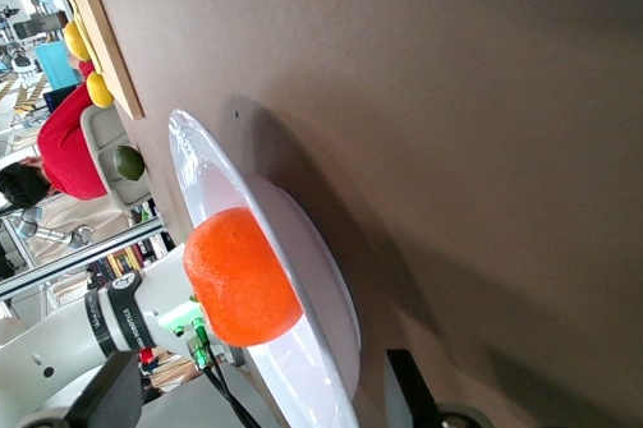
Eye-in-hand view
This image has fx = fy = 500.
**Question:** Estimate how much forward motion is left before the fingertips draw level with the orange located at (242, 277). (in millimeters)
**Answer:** 71 mm

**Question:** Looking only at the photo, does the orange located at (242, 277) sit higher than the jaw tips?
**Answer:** yes

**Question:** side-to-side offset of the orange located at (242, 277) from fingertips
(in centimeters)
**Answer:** left: 1.3 cm

